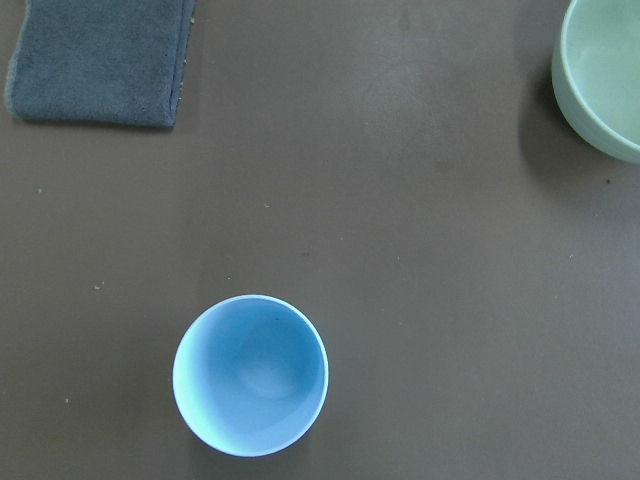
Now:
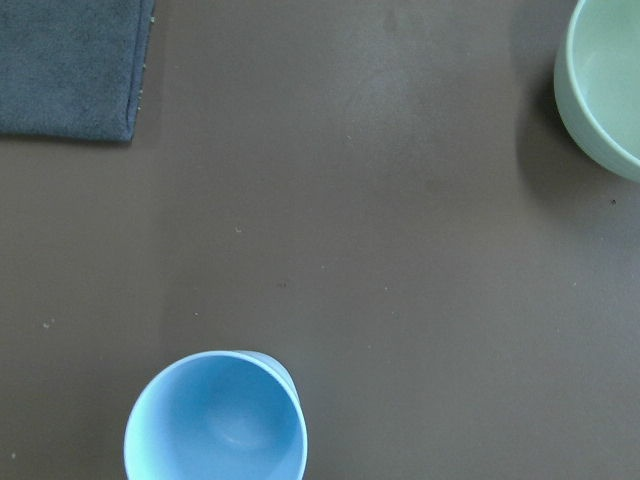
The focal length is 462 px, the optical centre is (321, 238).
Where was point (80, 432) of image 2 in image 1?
[126, 381]
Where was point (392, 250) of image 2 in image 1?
[404, 224]
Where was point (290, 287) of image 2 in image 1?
[312, 256]
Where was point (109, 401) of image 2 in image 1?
[151, 354]
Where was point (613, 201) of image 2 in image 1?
[607, 181]
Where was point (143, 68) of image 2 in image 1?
[184, 63]
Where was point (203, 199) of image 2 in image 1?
[236, 178]
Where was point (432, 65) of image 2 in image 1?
[442, 59]
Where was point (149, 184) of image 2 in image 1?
[188, 164]
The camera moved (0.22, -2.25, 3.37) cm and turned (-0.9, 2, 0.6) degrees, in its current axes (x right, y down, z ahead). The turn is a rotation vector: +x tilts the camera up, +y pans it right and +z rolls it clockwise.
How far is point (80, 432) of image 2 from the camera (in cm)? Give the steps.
In image 1: (126, 381)
Lens distortion: small
With the camera's turn undone = (126, 381) rotated by (0.9, -2, -0.6) degrees = (109, 377)
Parallax in y = 377 - 432 = -55 px
Pixels from centre = 377 - 238 = 139 px
Depth = (focal length * move down - pixels from centre * move ahead) / parallax = (462 * (-2.25) - 139 * 3.37) / (-55) = (-1039.5 - 468.43) / (-55) = -1507.93 / (-55) = 27.4 cm
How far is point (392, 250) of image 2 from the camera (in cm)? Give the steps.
In image 1: (404, 224)
Lens distortion: small
With the camera's turn undone = (404, 224) rotated by (0.9, -2, -0.6) degrees = (387, 216)
Parallax in y = 216 - 250 = -34 px
Pixels from centre = 216 - 238 = -22 px
Depth = (focal length * move down - pixels from centre * move ahead) / parallax = (462 * (-2.25) - (-22) * 3.37) / (-34) = (-1039.5 - (-74.14)) / (-34) = -965.36 / (-34) = 28.4 cm
